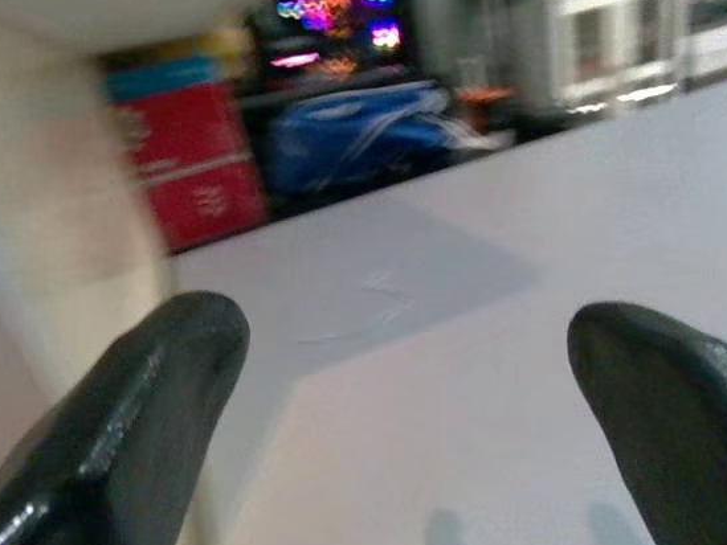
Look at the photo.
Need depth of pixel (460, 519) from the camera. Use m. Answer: 0.256
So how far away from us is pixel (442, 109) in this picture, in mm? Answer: 1062
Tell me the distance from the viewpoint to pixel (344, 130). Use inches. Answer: 34.1
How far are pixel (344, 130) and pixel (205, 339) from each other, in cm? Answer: 81.7
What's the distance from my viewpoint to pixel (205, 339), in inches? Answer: 3.3
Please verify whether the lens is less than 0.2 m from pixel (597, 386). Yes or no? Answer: Yes
